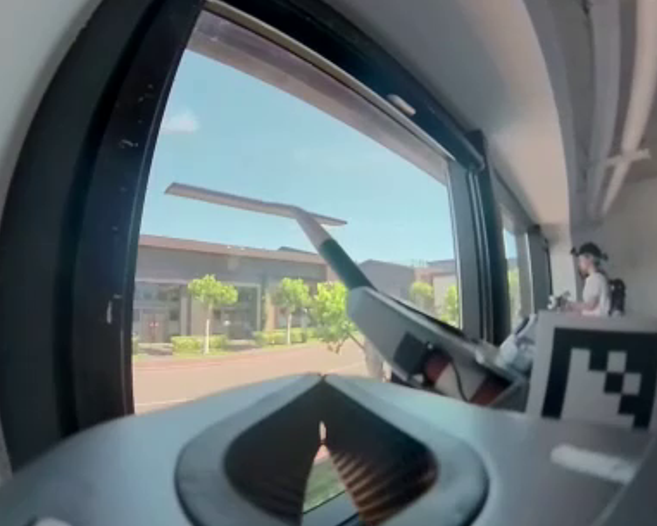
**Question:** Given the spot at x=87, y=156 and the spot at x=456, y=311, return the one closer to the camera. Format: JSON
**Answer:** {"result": "spot at x=87, y=156"}

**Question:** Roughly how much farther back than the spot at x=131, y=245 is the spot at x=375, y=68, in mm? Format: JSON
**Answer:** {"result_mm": 201}

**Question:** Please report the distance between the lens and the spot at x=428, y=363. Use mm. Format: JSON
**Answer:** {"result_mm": 133}

